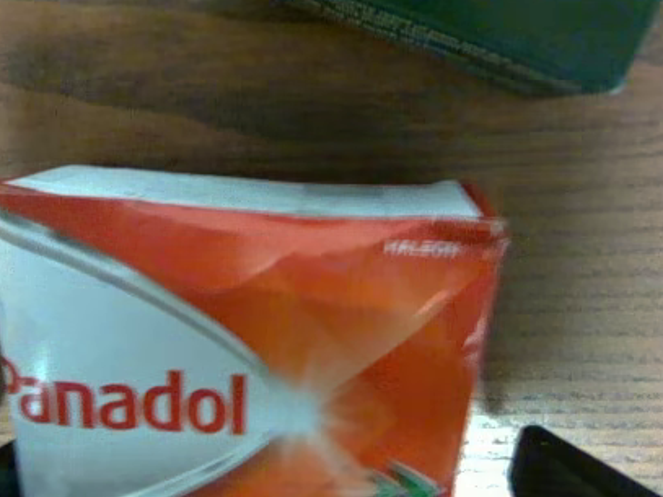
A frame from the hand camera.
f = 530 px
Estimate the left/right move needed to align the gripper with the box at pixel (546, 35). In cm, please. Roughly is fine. right 3 centimeters
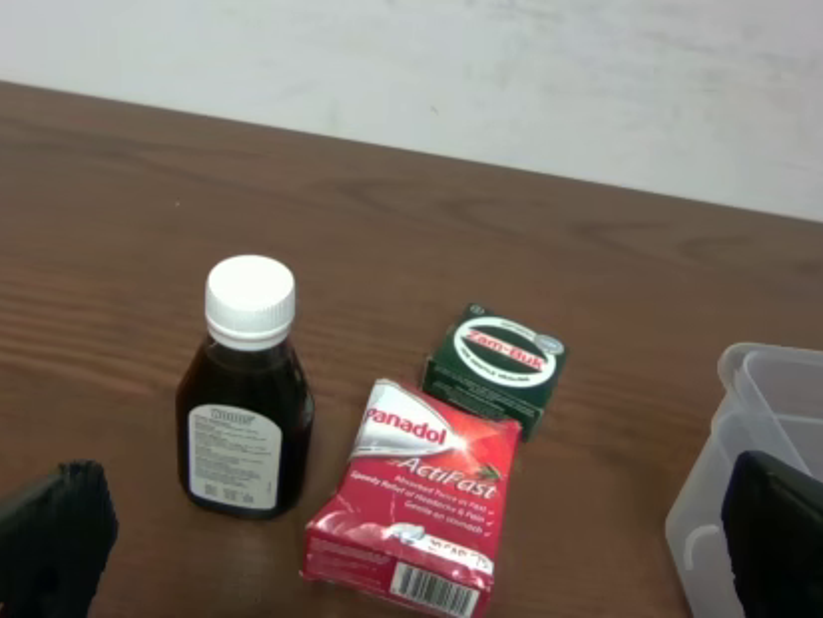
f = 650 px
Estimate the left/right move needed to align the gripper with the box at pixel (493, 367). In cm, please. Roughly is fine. right 5 centimeters
